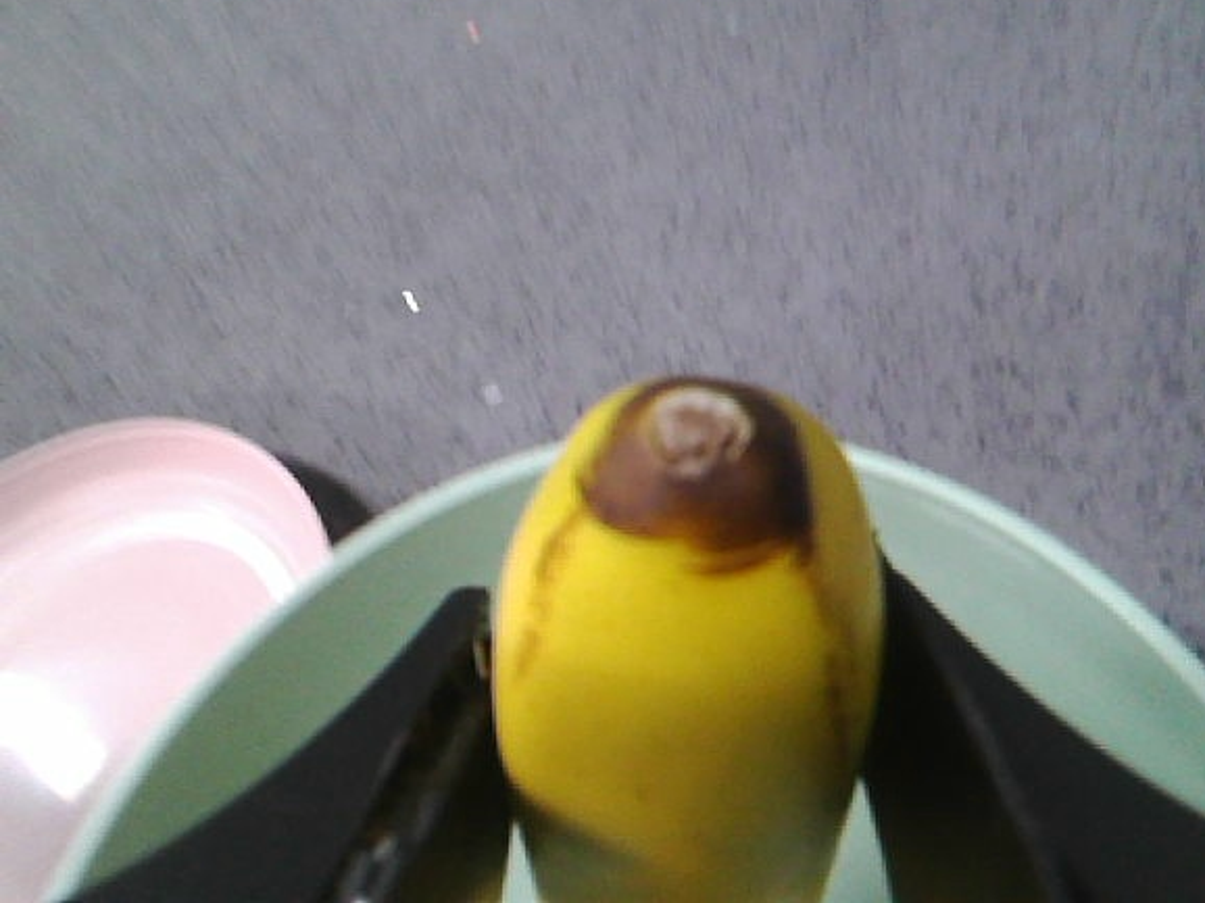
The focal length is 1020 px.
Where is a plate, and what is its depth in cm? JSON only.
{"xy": [155, 537], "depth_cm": 33.9}
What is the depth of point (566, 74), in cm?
43.8
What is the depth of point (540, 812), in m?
0.07
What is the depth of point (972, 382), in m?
0.30
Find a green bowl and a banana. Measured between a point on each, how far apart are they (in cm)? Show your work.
Green bowl: at (1068, 632), depth ≈ 16.5 cm
Banana: at (693, 612), depth ≈ 7.7 cm
Gap across the image ≈ 6.7 cm
Depth gap = 16.5 − 7.7 = 8.8 cm
Straight-line distance = √(gap across the image² + depth gap²) = √(6.7² + 8.8²) = 11.1 cm
